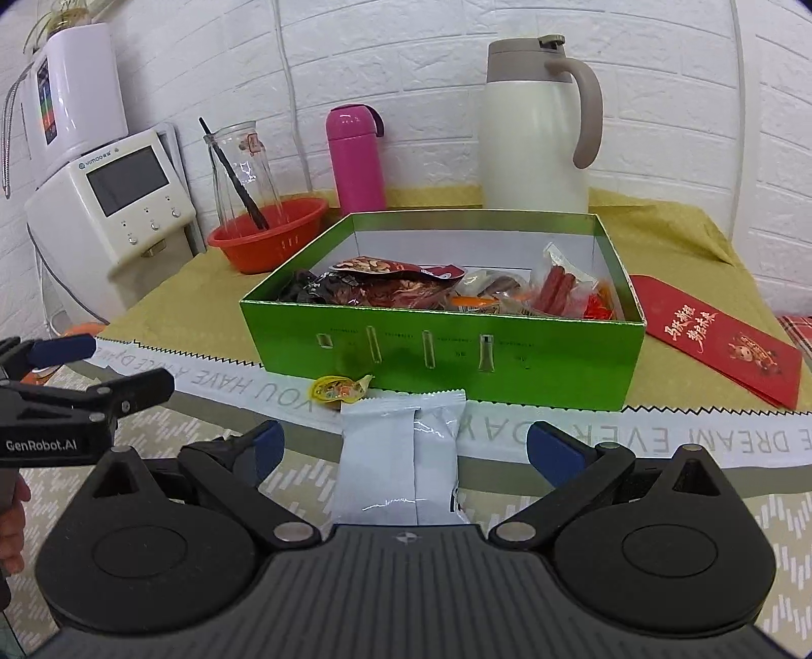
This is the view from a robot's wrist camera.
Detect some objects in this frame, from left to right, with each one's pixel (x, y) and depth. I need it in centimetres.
clear glass pitcher: [240, 145], 42.3 cm
red plastic basket: [263, 251], 45.4 cm
packaged snack: [298, 290], 30.4 cm
packaged snack: [327, 389], 25.3 cm
packaged snack: [341, 289], 29.5 cm
pink thermos bottle: [353, 131], 41.5 cm
packaged snack: [363, 265], 30.6 cm
white plastic packet: [375, 484], 17.1 cm
packaged snack: [398, 464], 18.3 cm
packaged snack: [420, 294], 27.7 cm
white plastic packet: [437, 420], 20.7 cm
packaged snack: [482, 304], 26.3 cm
packaged snack: [482, 282], 31.0 cm
white thermal jug: [541, 126], 32.2 cm
packaged snack: [559, 288], 26.1 cm
green box: [590, 365], 20.1 cm
packaged snack: [596, 309], 24.5 cm

